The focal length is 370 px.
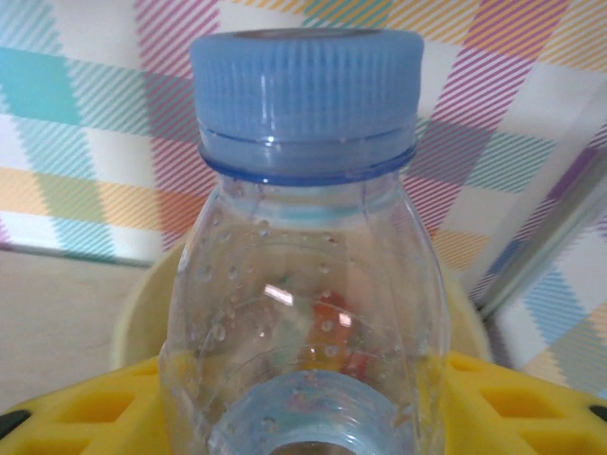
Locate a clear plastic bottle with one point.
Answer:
(303, 275)

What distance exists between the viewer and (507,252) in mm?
626

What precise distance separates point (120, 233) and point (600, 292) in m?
0.717

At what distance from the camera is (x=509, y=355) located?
0.653m

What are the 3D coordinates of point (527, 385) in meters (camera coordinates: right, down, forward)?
(0.043, 0.030, 0.070)

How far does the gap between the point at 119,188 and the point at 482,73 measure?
1.659ft

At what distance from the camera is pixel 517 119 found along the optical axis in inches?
18.13

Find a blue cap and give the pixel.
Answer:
(308, 95)

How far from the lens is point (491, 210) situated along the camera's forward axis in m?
0.563

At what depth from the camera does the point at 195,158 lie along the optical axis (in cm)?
51.0

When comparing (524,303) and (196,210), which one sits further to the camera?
(524,303)

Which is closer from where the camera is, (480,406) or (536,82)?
(480,406)

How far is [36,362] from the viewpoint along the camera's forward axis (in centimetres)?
50.4

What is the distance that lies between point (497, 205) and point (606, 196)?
0.430 feet

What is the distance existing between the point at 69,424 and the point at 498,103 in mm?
511

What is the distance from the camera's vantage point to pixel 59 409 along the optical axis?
0.064 meters

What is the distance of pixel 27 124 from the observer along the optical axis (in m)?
0.482

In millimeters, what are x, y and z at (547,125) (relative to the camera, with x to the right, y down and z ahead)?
(313, -130, 465)

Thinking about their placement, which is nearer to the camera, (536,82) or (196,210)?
(536,82)
